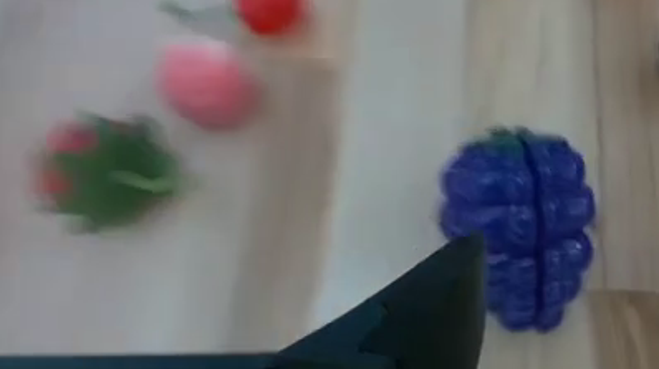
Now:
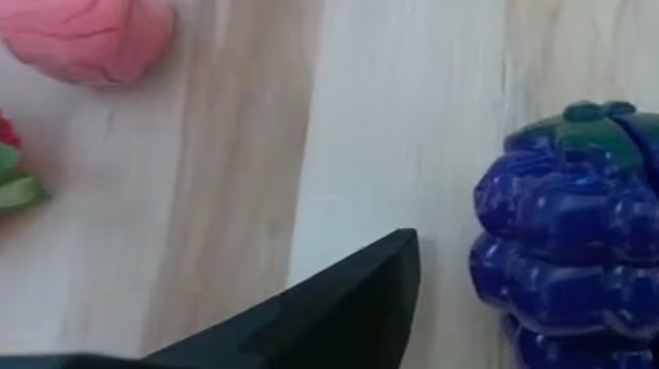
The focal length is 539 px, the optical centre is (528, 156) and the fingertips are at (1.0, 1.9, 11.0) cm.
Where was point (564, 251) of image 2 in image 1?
[483, 203]
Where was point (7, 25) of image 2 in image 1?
[169, 87]
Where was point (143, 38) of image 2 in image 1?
[239, 96]
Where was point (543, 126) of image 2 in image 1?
[477, 141]
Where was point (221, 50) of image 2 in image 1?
[283, 104]
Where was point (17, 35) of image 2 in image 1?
[173, 93]
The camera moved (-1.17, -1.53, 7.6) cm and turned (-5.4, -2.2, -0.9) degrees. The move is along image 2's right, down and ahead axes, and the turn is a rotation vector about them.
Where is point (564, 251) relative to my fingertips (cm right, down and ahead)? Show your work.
Same point in image 1: (483, 203)
Lens distortion: small
With the camera's turn undone = (483, 203) rotated by (5.4, 2.2, 0.9) degrees = (504, 151)
Disparity in y = 151 - 251 = -100 px
Pixels from centre = 151 - 156 = -5 px
Depth = (focal length · move down - pixels from centre · move ahead) / disparity = (539 · (-1.53) - (-5) · 7.6) / (-100) = (-824.67 - (-38)) / (-100) = -786.67 / (-100) = 7.9 cm
Right of the camera = (x - centre x) · depth / focal length = (564 - 528) · 7.9 / 539 = 0.5 cm
Down from the camera = (y - centre y) · depth / focal length = (251 - 156) · 7.9 / 539 = 1.4 cm
Offset = (right, down, depth) - fingertips = (0.5, 1.4, 7.9) - (1.0, 1.9, 11.0) = (-0.5, -0.5, -3.1) cm
Between the fingers? maybe
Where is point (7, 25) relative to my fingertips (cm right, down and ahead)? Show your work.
Same point in image 1: (169, 87)
Lens distortion: small
With the camera's turn undone = (169, 87) rotated by (5.4, 2.2, 0.9) degrees = (194, 31)
Disparity in x = 194 - 7 = 187 px
Pixels from centre = 194 - 528 = -334 px
Depth = (focal length · move right - pixels from centre · move ahead) / disparity = (539 · (-1.17) - (-334) · 7.6) / 187 = (-630.63 - (-2538.4)) / 187 = 1907.77 / 187 = 10.2 cm
Right of the camera = (x - centre x) · depth / focal length = (7 - 528) · 10.2 / 539 = -9.9 cm
Down from the camera = (y - centre y) · depth / focal length = (25 - 156) · 10.2 / 539 = -2.5 cm
Offset = (right, down, depth) - fingertips = (-9.9, -2.5, 10.2) - (1.0, 1.9, 11.0) = (-10.9, -4.4, -0.8) cm
Between the fingers? no
